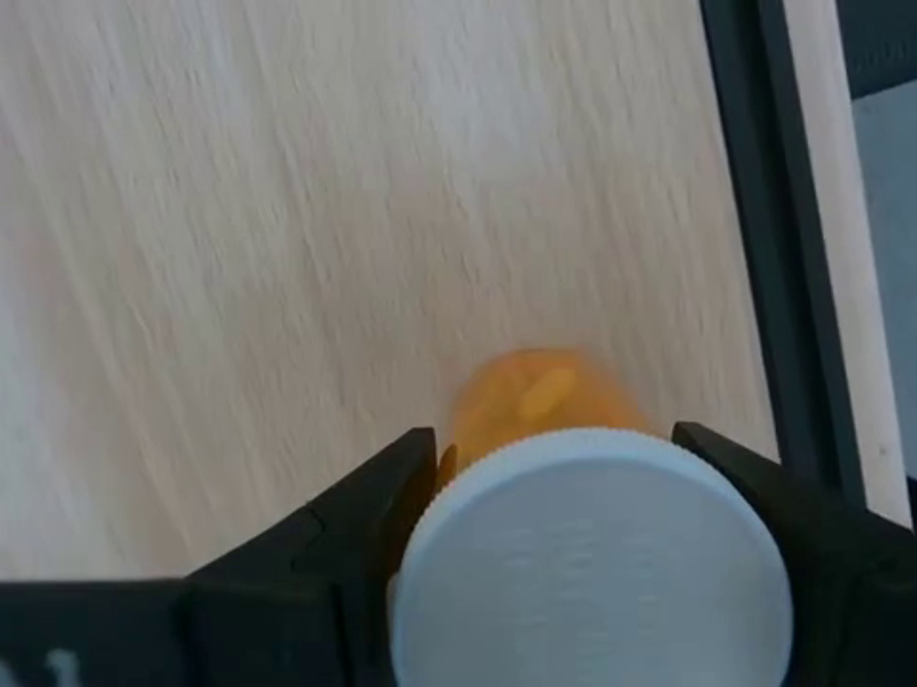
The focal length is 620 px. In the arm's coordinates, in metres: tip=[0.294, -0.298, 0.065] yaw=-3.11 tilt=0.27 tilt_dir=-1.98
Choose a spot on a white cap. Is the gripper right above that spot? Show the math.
White cap: pixel (593, 575)
Where the gripper would land: (551, 452)
Gap right in the image ≈ -0.003 m
Gap up in the image ≈ -0.003 m
Image right, in the arm's axes = (cos(yaw), sin(yaw)) = (cos(-3.11), sin(-3.11)) = (-1.000, -0.032)
Image up, in the arm's axes = (-sin(yaw), cos(yaw)) = (0.032, -1.000)
Move = gap right × image right + gap up × image up = -0.003 × (-1.000, -0.032) + (-0.003) × (0.032, -1.000) = (0.003, 0.003) m
Goal = tip + move = (0.294, -0.298) + (0.003, 0.003) = (0.297, -0.295) m
Distance to move = √(0.003² + 0.003²) = 0.004 m
Lined up (within 0.02 m)? 0.004 < 0.02, so yes
